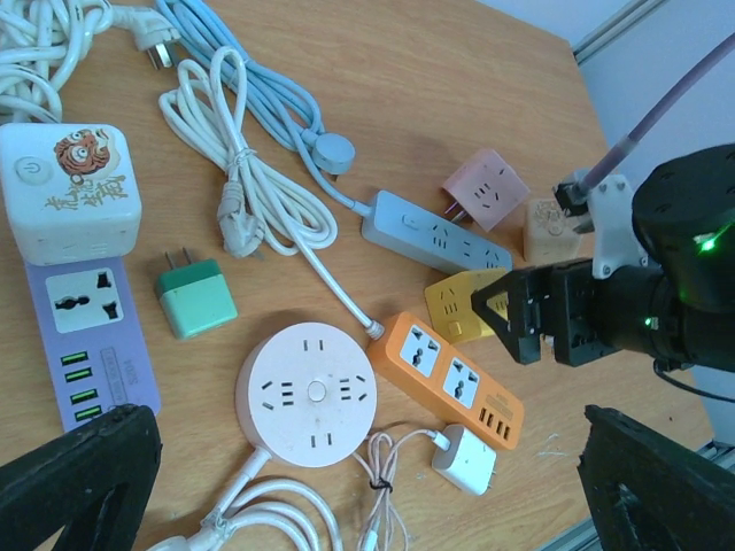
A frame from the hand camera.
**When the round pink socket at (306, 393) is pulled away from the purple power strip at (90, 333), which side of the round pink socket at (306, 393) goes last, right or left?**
left

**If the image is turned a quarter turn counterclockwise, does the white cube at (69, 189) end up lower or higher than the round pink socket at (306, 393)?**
lower

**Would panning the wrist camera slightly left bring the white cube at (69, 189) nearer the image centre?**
yes

